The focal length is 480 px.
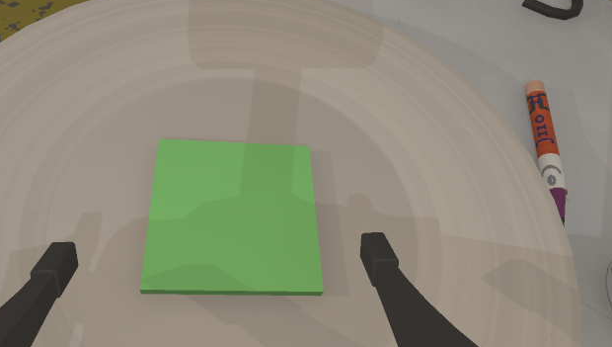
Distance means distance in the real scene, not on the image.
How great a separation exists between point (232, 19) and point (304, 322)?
151 millimetres

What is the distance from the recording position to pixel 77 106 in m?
0.20

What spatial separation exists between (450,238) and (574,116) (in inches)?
4.83

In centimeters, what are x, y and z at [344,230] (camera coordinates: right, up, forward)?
(1.5, -2.3, 19.5)

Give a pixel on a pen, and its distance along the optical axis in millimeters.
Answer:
[546,143], 238 millimeters

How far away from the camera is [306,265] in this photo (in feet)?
0.59

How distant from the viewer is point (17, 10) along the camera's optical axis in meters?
0.23

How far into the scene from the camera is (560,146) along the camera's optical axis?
0.824 feet

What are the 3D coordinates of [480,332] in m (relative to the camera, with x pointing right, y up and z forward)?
(0.060, -0.055, 0.175)

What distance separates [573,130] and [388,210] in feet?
0.41

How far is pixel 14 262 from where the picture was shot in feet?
0.52

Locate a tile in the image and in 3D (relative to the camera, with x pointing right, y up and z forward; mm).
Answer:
[232, 220], at (-29, -18, 183)

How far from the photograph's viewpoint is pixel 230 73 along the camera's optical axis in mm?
229

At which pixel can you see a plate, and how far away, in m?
(89, 179), 0.185 m

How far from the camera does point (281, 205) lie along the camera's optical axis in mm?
191

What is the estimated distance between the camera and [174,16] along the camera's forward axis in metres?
0.23
